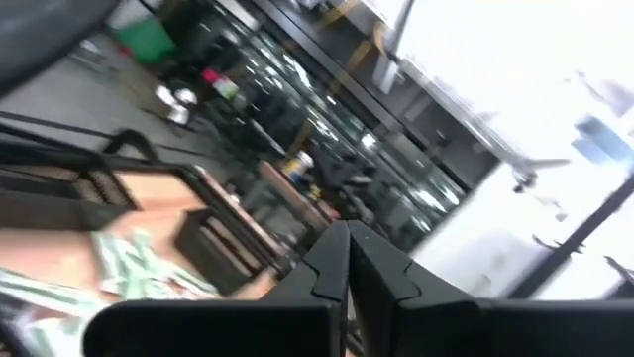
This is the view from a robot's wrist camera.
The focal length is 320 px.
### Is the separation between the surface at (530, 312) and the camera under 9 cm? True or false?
True

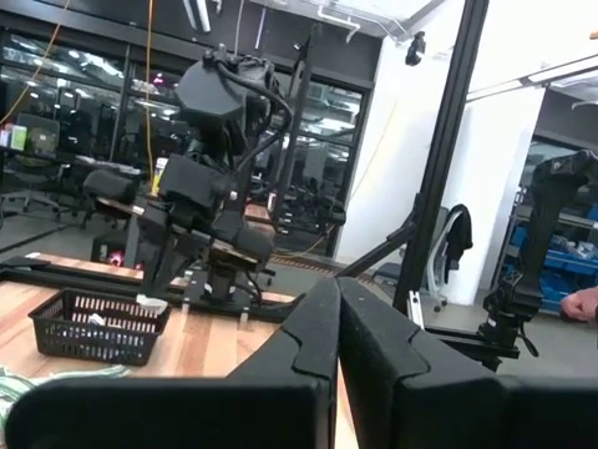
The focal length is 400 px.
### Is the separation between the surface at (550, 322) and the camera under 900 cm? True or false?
True

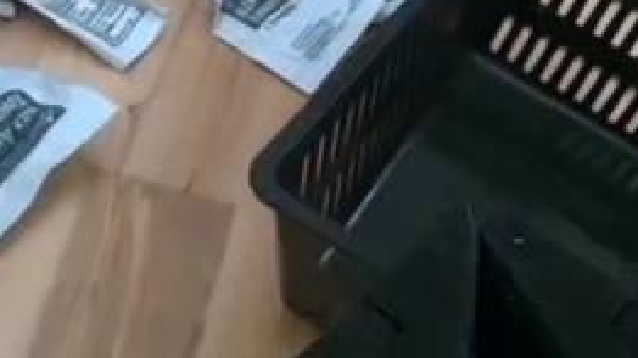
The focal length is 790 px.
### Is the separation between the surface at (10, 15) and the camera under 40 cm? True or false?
True

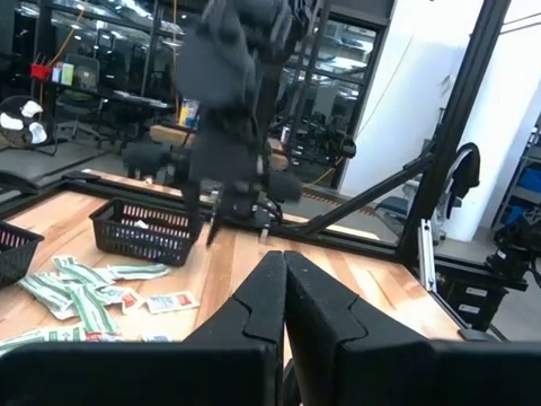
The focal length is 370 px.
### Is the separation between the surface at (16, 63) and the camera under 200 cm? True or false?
False

